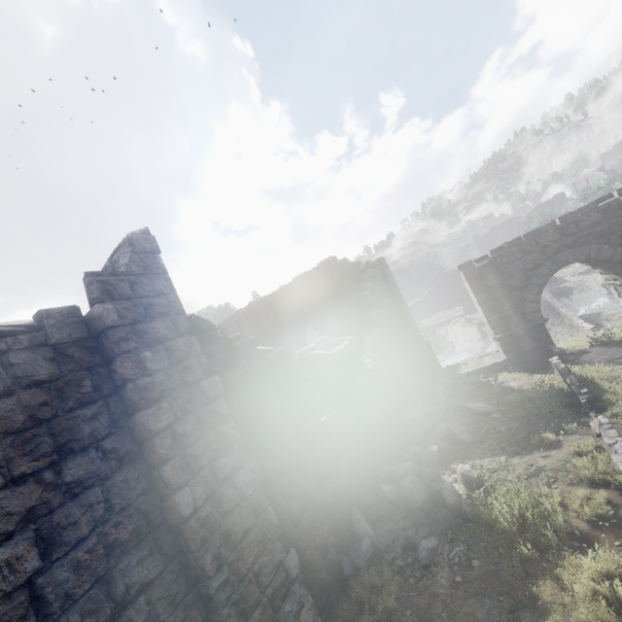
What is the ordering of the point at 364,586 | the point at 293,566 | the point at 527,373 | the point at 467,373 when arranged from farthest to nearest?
the point at 467,373 > the point at 527,373 > the point at 364,586 > the point at 293,566

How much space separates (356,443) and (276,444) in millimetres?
2904

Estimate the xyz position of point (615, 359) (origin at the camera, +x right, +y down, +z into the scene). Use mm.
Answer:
(10019, 1582, 10227)

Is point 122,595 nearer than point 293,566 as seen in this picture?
Yes

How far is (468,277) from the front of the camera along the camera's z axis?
14.7 metres

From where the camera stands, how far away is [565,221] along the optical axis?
13.1 meters

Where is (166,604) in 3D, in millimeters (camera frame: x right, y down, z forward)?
(-1600, 3259, 3447)

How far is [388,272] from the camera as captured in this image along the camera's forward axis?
17.7 metres

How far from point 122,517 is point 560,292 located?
42737 mm

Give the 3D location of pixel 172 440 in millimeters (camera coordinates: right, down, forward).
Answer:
(-1758, 1647, 3947)

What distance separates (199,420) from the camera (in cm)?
438

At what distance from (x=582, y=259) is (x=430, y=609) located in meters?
14.4

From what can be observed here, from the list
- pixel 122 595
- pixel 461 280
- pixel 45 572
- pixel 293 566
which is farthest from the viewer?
pixel 461 280

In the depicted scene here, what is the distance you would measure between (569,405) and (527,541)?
16.8 ft

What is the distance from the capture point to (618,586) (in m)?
3.66

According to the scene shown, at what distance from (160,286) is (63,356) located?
160 centimetres

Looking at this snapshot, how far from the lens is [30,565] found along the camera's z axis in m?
2.80

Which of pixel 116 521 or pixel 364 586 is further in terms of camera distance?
pixel 364 586

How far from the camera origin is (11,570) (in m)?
2.70

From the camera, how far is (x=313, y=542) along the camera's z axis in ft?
18.0

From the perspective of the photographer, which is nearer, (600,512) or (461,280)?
(600,512)

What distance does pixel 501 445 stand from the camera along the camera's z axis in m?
8.03

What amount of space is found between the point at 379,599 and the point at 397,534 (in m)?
1.46
